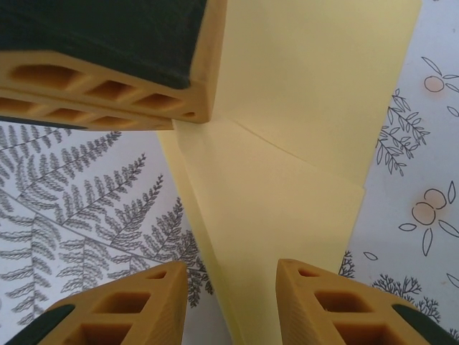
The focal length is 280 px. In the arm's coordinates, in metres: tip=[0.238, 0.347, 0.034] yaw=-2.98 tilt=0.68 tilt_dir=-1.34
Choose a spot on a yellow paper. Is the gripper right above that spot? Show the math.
Yellow paper: at (276, 167)
Spot straight below the gripper: (234, 268)
Offset right in the picture ~ 0.018 m
Offset up in the picture ~ 0.041 m
Picture right, in the arm's axes = (cos(yaw), sin(yaw)) = (cos(-2.98), sin(-2.98)) = (-0.987, -0.161)
Picture up, in the arm's axes = (-sin(yaw), cos(yaw)) = (0.161, -0.987)
Move = offset right * picture right + offset up * picture up = 0.018 * (-0.987, -0.161) + 0.041 * (0.161, -0.987) = (-0.011, -0.043) m
Goal = tip + move = (0.238, 0.347) + (-0.011, -0.043) = (0.227, 0.304) m
Distance to move = sqrt((-0.011)**2 + (-0.043)**2) = 0.044 m
Lined up (within 0.02 m)? 0.044 >= 0.02, so no
